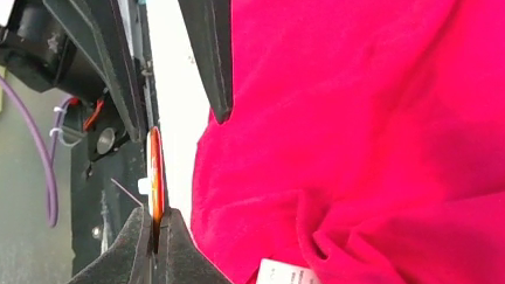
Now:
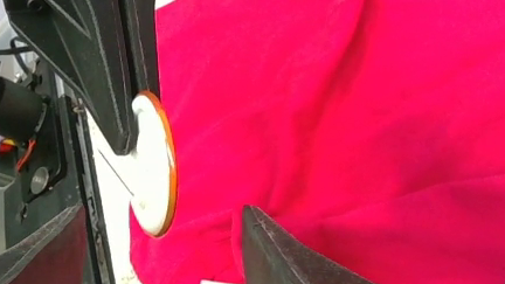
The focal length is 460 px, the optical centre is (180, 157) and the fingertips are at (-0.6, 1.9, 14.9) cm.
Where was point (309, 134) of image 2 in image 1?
[387, 119]
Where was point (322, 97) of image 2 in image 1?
[406, 80]
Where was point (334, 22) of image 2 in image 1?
out of view
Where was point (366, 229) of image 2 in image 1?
[442, 226]
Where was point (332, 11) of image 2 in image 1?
out of view
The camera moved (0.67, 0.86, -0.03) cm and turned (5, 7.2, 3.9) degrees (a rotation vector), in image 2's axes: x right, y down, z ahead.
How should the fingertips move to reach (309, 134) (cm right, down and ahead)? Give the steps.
Same point in image 1: (387, 119)
Lens distortion: small, but the point shifts too little to triangulate reliably
Depth by eye ≈ 29.3 cm
Right of the camera = (x − centre x) × depth ÷ focal length = (309 − 180) × 29.3 ÷ 460 = 8.2 cm
Down from the camera = (y − centre y) × depth ÷ focal length = (134 − 157) × 29.3 ÷ 460 = -1.5 cm
From the fingertips = (right, down, depth) − fingertips = (8.2, -1.5, 29.3) − (-0.6, 1.9, 14.9) = (8.8, -3.4, 14.4) cm
Between the fingers? no
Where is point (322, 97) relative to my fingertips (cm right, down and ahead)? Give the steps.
Same point in image 1: (406, 80)
Lens distortion: small
Corrected for the turn = (406, 80) rotated by (-5, -7.2, -3.9) degrees = (332, 111)
Shift in y = 111 − 97 = 14 px
Pixels from centre = 111 − 157 = -46 px
Depth = (focal length × move down − pixels from centre × move ahead) ÷ shift = (460 × 0.86 − (-46) × (-0.03)) ÷ 14 = (395.6 − 1.38) ÷ 14 = 394.22 ÷ 14 = 28.2 cm
Right of the camera = (x − centre x) × depth ÷ focal length = (322 − 180) × 28.2 ÷ 460 = 8.7 cm
Down from the camera = (y − centre y) × depth ÷ focal length = (97 − 157) × 28.2 ÷ 460 = -3.7 cm
From the fingertips = (right, down, depth) − fingertips = (8.7, -3.7, 28.2) − (-0.6, 1.9, 14.9) = (9.3, -5.6, 13.3) cm
Between the fingers? no
